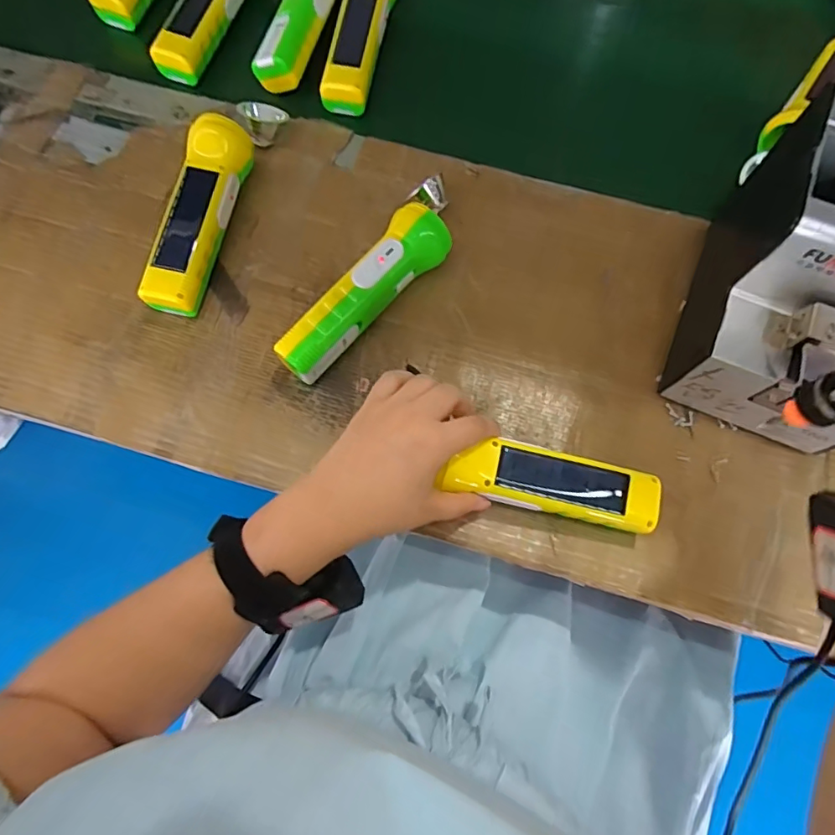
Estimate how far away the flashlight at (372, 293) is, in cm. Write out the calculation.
Edge pixels: (287, 368), (439, 217)
True size: about 17.1 cm
Size in pixels = sqrt((439 - 287)^2 + (368 - 217)^2) = 214 px
Focal length: about 510 px
Depth = focal length * true size / size in pixels = 510 * 17.1 / 214 = 40.8 cm
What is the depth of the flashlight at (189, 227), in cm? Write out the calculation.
Edge pixels: (229, 118), (167, 313)
True size: about 17.0 cm
Size in pixels = sqrt((229 - 167)^2 + (313 - 118)^2) = 205 px
Depth = focal length * true size / size in pixels = 510 * 17.0 / 205 = 42.3 cm
